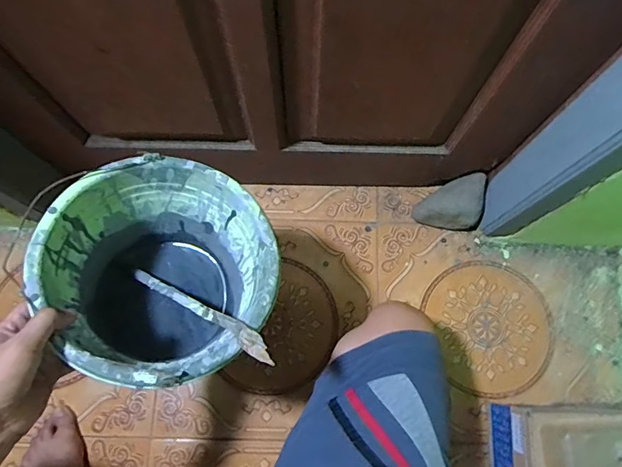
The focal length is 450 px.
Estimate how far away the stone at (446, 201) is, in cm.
87.7
